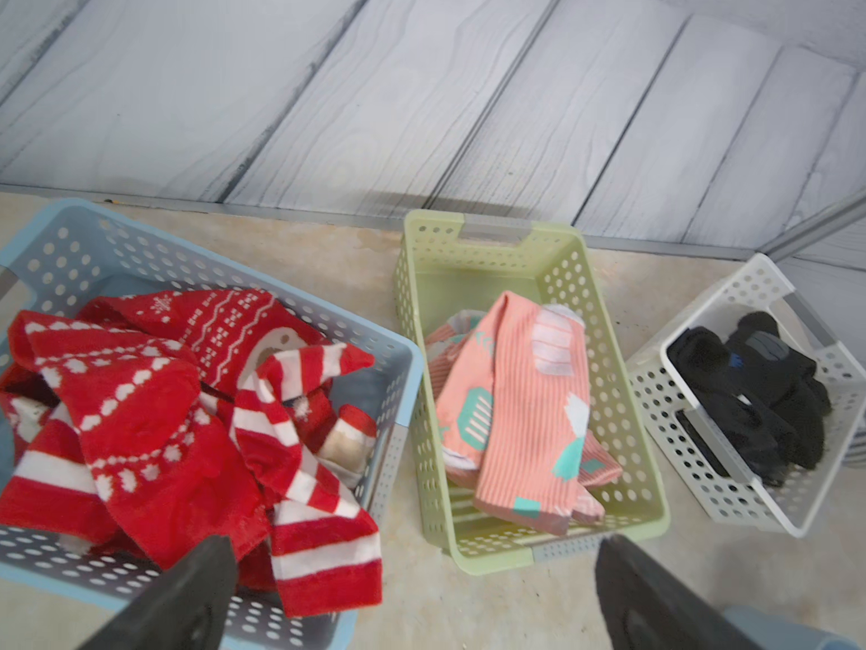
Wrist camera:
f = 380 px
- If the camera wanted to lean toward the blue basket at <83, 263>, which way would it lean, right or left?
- left
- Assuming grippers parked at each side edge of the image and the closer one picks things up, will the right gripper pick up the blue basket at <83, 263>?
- no
